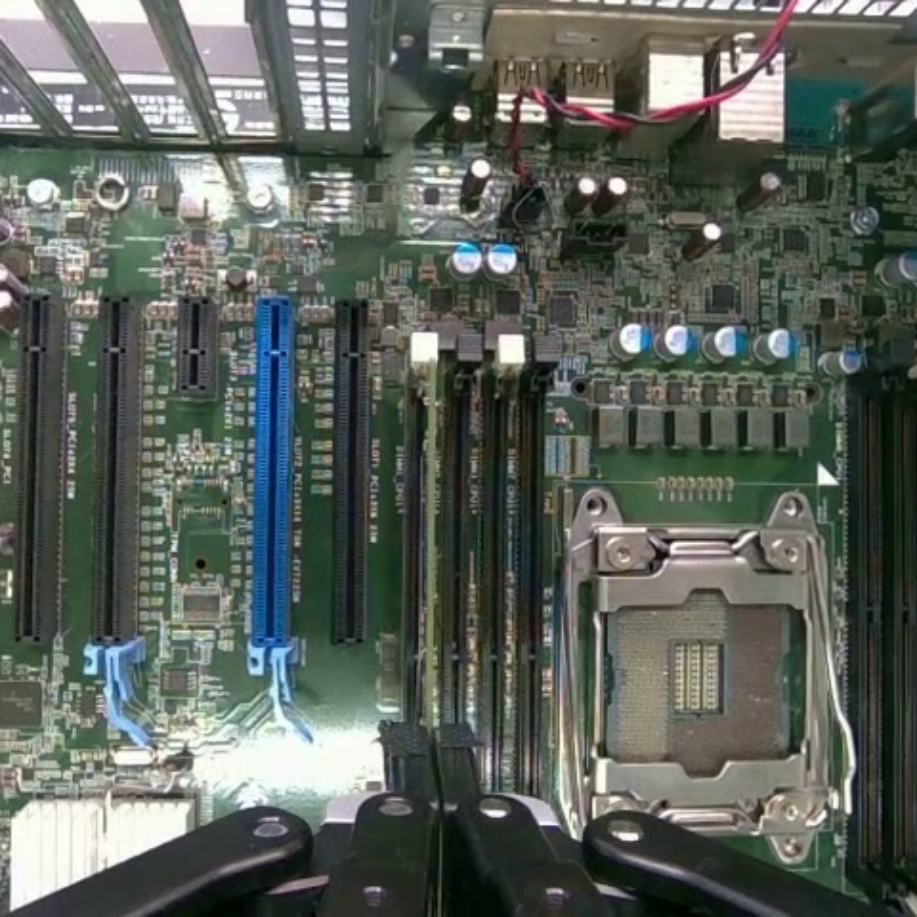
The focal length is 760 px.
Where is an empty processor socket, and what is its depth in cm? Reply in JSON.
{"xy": [700, 660], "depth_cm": 20.4}
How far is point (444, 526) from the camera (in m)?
0.203
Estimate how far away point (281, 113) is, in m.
0.186
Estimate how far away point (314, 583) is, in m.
0.202
